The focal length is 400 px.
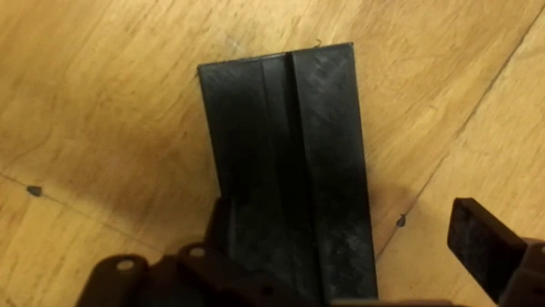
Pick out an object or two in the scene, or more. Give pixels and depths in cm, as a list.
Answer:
- wooden table [107,82]: 16.7 cm

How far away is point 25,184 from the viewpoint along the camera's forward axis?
170 mm

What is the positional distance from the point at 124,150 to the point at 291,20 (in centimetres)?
9.0

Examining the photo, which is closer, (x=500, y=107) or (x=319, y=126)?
(x=319, y=126)

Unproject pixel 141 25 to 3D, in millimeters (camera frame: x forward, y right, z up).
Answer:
(164, -53, 52)

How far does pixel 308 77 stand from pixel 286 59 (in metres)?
0.01

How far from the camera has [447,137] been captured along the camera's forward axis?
0.626ft

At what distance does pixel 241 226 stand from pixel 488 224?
0.10 m

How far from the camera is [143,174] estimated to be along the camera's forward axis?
0.577ft

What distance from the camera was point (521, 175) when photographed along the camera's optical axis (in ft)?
0.66

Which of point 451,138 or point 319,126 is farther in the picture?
point 451,138

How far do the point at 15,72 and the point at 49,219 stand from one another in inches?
2.49

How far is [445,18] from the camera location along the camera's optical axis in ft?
0.59

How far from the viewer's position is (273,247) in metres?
0.18

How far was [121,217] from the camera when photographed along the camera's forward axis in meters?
0.18

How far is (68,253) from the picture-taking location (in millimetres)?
178

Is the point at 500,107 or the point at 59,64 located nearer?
the point at 59,64

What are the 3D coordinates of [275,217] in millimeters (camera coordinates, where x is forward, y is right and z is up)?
(176, 1, -28)
